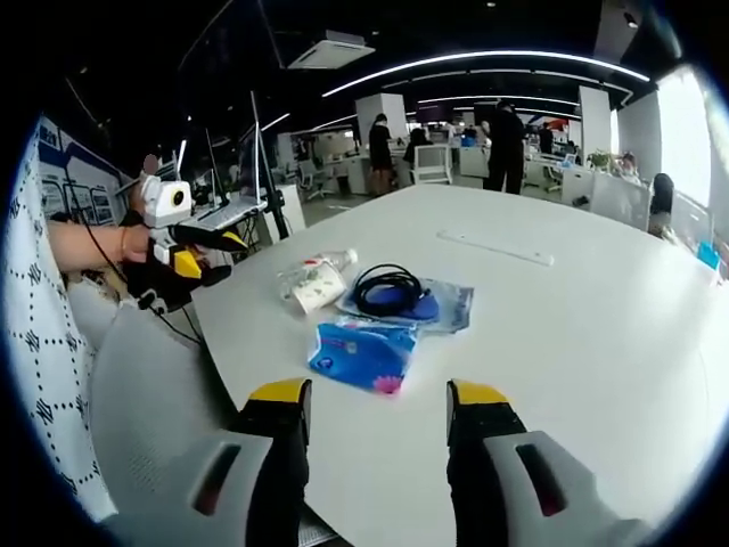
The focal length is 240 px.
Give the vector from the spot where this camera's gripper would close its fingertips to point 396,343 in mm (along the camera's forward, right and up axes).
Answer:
(154, 14, -25)

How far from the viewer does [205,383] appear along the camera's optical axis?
0.290 meters

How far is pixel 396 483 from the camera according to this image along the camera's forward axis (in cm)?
16.4

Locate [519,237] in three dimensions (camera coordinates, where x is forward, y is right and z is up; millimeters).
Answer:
(548, 382, 105)

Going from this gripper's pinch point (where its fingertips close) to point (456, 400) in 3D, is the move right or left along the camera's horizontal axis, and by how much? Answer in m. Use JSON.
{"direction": "right", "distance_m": 0.021}

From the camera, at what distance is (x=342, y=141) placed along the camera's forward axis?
16.296 feet

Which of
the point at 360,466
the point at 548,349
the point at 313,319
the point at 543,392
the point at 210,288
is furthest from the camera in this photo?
the point at 210,288

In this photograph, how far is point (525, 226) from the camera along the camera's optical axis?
606 mm

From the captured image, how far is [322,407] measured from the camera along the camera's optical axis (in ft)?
0.821

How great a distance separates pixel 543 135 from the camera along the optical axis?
140.63 inches

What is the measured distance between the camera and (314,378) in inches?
11.34

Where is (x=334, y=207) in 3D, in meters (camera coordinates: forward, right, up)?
(3.828, -0.684, 1.150)

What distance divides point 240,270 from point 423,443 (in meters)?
0.625

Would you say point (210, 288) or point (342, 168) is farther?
point (342, 168)

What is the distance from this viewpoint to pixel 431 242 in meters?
0.582

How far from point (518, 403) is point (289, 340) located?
1.100 ft

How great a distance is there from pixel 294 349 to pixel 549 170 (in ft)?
16.879

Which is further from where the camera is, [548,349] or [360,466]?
[548,349]

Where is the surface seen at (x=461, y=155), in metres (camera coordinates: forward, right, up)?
(4.229, 1.757, 2.486)

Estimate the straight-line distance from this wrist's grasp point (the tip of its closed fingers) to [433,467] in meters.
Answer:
0.143

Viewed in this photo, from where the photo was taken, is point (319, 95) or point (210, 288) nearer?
point (210, 288)

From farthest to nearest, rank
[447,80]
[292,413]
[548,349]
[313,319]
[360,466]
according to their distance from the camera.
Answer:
[447,80] → [313,319] → [548,349] → [360,466] → [292,413]

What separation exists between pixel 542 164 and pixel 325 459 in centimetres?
340.4

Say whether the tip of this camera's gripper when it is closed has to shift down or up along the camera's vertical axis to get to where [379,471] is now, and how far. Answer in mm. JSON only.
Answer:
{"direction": "down", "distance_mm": 133}

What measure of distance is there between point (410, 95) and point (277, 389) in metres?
6.296

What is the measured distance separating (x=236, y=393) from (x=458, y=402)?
1.039 feet

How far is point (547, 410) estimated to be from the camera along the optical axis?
0.189 metres
